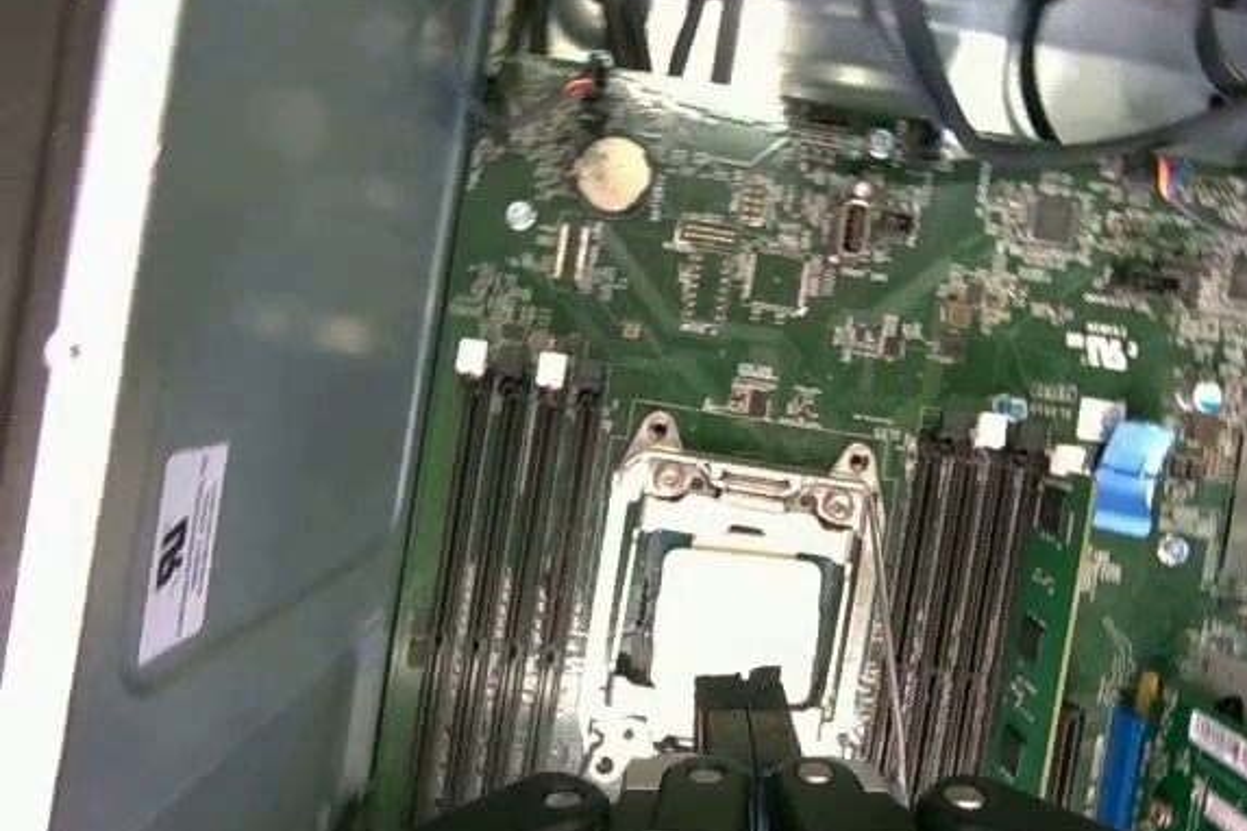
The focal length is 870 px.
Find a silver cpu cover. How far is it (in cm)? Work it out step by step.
Location: (736, 566)
Edges: (597, 593), (871, 624)
Span in the image = sqrt((871 - 597)^2 + (624 - 593)^2) = 276 px
True span: about 7.6 cm
Depth = focal length * true span / span in the image = 870 * 7.6 / 276 = 24.0 cm
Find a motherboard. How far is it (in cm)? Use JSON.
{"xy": [997, 455], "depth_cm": 22.9}
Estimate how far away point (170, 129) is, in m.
0.09
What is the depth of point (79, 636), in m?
0.09
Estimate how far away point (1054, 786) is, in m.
0.23
